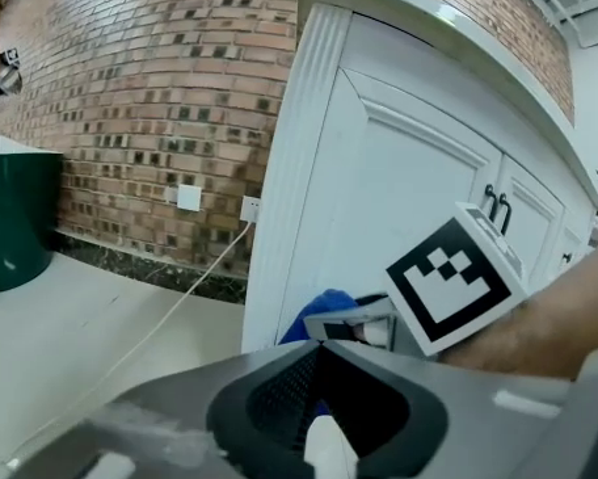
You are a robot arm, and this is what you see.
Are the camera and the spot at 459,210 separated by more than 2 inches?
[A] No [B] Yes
B
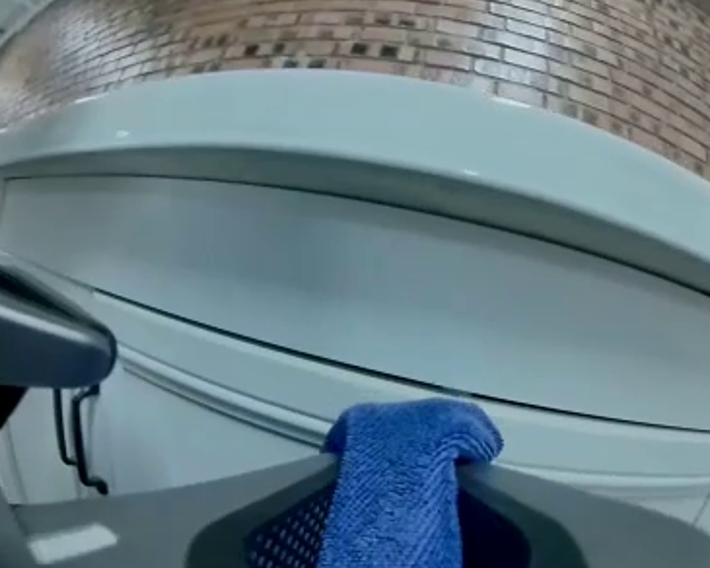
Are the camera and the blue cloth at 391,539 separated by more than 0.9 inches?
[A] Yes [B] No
A
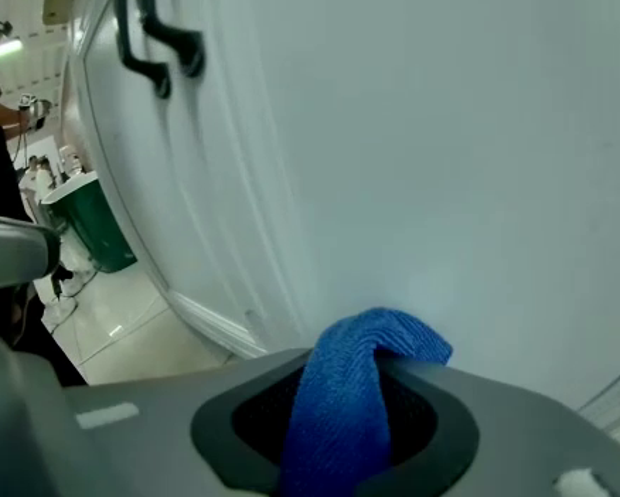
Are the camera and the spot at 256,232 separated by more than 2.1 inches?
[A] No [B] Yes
B
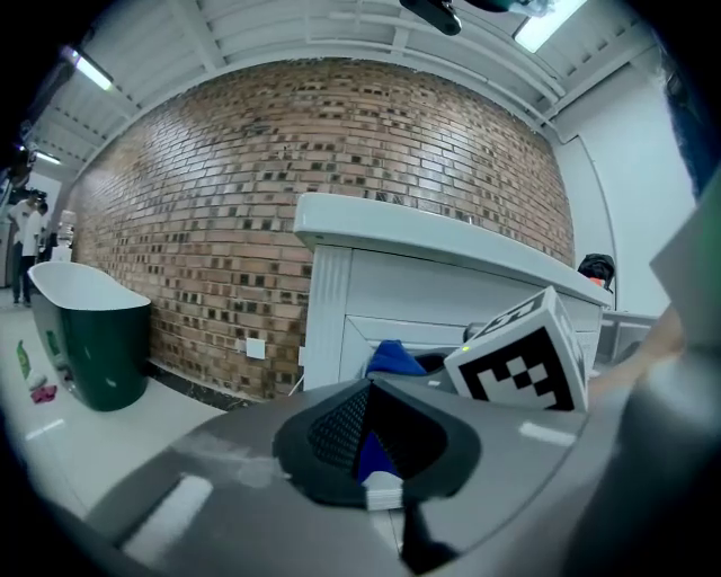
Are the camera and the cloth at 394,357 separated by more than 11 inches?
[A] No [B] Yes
A
